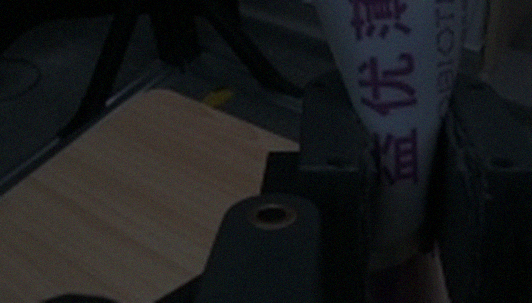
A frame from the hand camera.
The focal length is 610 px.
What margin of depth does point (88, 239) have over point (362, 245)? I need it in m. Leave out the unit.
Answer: 0.365
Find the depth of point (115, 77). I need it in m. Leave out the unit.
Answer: 1.524
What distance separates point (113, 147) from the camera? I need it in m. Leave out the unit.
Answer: 0.514
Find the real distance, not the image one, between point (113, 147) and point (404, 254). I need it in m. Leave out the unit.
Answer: 0.442
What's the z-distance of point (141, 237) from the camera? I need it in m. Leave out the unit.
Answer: 0.443
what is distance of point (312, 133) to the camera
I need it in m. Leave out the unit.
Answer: 0.085
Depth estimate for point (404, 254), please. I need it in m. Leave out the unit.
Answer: 0.096
